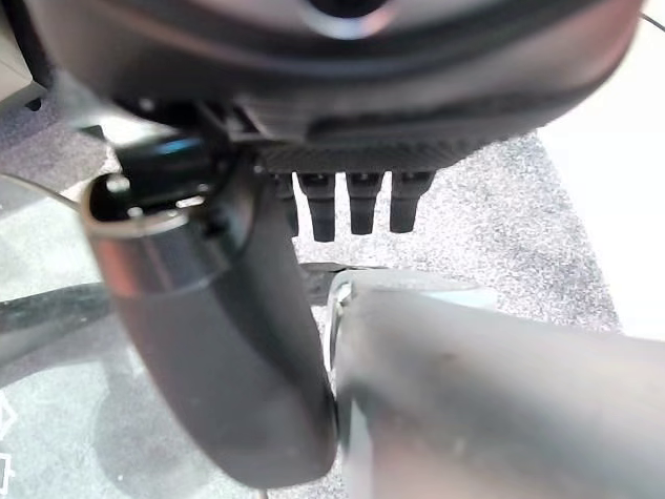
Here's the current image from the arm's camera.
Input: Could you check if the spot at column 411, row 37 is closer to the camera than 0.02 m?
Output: no
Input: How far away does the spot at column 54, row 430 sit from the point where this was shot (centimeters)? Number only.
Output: 50.4
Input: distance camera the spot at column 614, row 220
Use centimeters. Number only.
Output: 47.8
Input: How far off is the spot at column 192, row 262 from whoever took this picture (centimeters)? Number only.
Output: 5.3
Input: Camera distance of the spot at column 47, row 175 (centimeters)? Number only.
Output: 49.8
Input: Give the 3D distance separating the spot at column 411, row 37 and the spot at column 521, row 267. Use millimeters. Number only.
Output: 509
